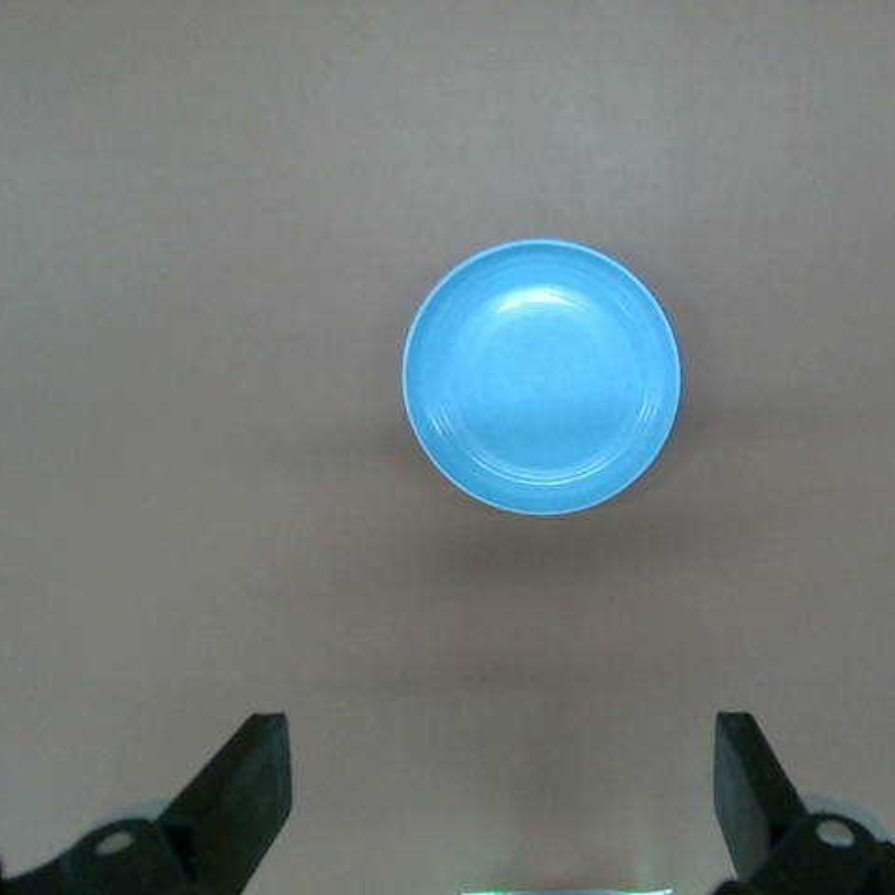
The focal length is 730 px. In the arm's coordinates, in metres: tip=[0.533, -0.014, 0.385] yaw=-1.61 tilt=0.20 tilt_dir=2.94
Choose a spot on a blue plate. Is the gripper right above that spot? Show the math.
Blue plate: pixel (541, 368)
Spot straight below the gripper: (551, 394)
Offset right in the image ~ -0.007 m
Offset up in the image ~ 0.019 m
Image right, in the arm's axes = (cos(yaw), sin(yaw)) = (cos(-1.61), sin(-1.61)) = (-0.039, -0.999)
Image up, in the arm's axes = (-sin(yaw), cos(yaw)) = (0.999, -0.039)
Move = offset right * image right + offset up * image up = -0.007 * (-0.039, -0.999) + 0.019 * (0.999, -0.039) = (0.019, 0.006) m
Target = tip + move = (0.533, -0.014) + (0.019, 0.006) = (0.552, -0.008) m
Distance to move = sqrt(0.019**2 + 0.006**2) = 0.01992 m
Lined up (within 0.02 m)? 0.01992 < 0.02, so yes
